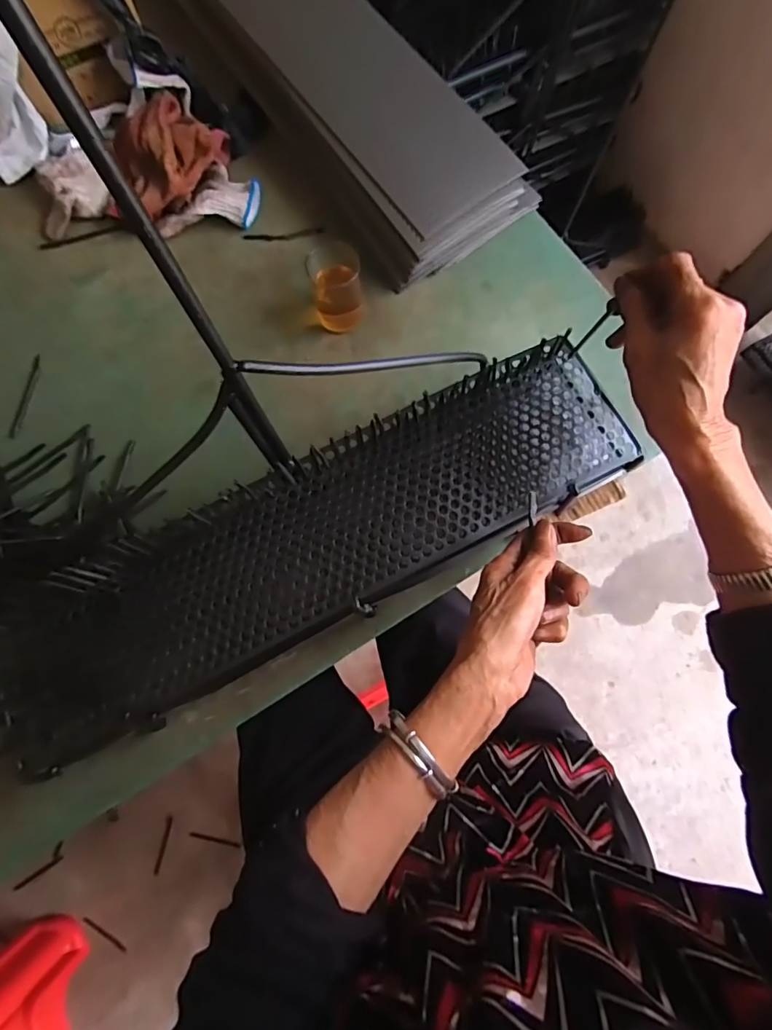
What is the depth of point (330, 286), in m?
0.51
